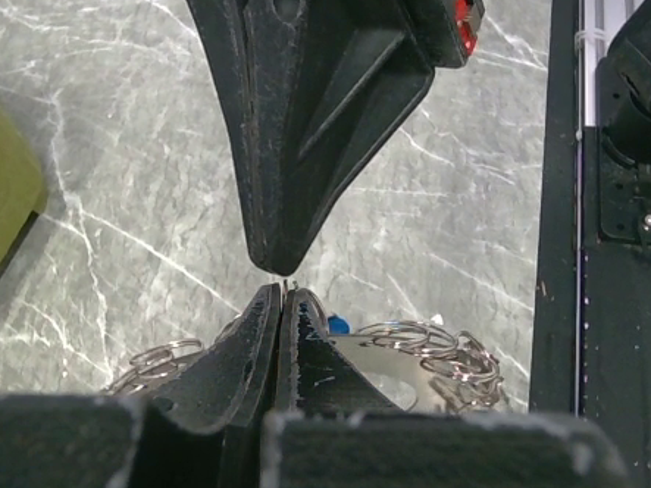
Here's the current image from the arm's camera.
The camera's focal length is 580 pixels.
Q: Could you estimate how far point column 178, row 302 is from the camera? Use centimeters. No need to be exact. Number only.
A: 49
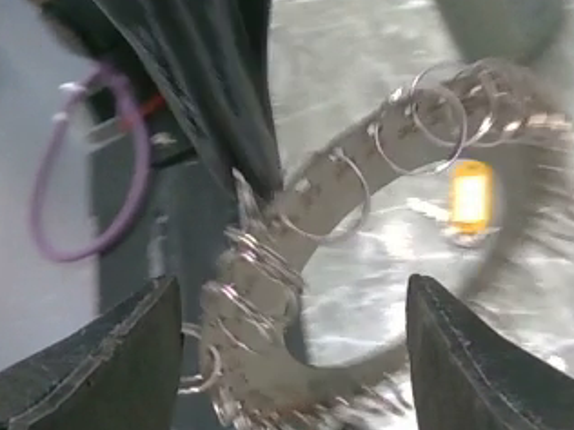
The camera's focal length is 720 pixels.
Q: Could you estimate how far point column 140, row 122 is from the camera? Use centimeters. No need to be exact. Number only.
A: 58
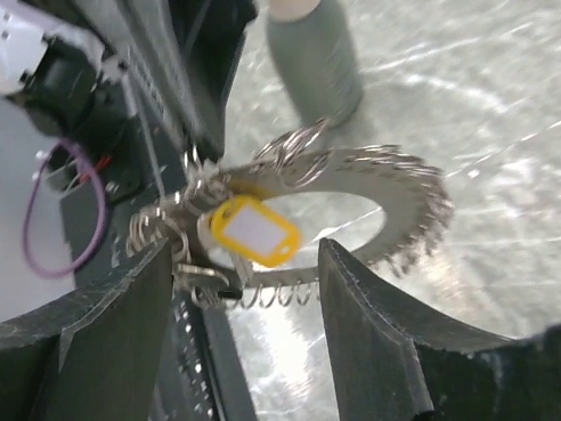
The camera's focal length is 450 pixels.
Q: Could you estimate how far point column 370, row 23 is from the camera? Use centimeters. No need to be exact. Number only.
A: 50
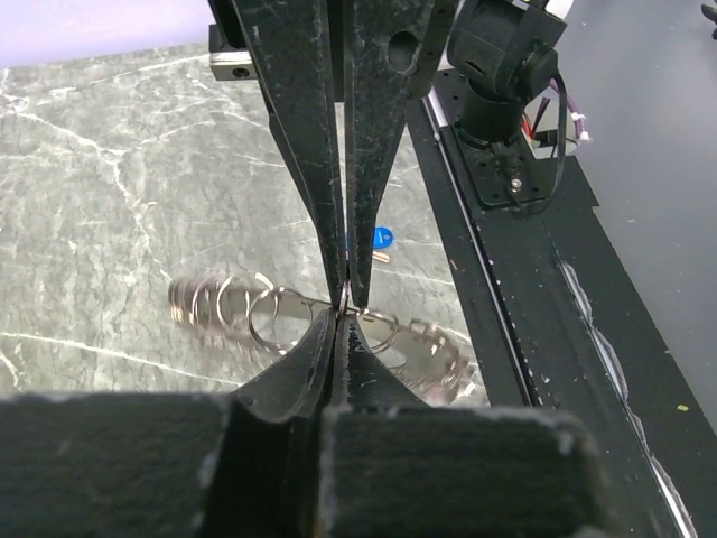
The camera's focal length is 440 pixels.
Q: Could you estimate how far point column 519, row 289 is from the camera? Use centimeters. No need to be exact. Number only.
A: 38
